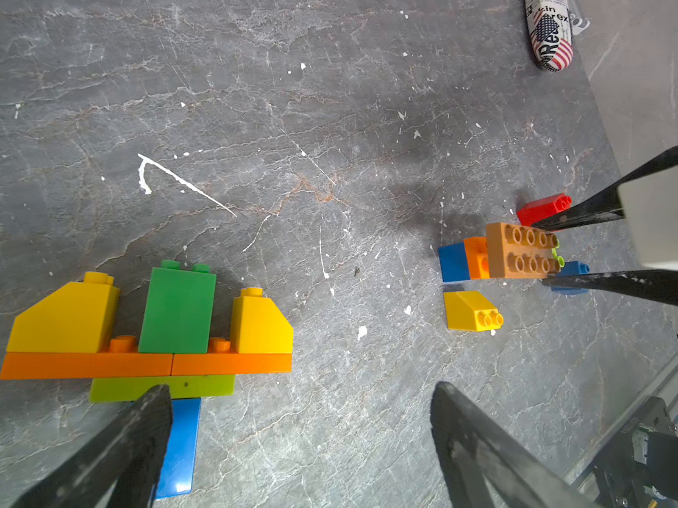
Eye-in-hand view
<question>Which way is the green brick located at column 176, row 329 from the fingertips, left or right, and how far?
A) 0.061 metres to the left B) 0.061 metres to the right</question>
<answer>A</answer>
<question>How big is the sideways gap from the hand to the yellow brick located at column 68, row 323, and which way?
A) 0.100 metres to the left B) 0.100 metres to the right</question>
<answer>A</answer>
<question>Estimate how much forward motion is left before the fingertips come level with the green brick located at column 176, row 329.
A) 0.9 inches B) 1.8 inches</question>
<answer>B</answer>
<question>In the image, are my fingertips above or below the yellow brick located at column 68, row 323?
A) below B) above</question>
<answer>A</answer>
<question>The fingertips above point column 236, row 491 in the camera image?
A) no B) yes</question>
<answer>B</answer>
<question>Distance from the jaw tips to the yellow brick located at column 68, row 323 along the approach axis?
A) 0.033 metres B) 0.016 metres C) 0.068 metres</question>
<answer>A</answer>
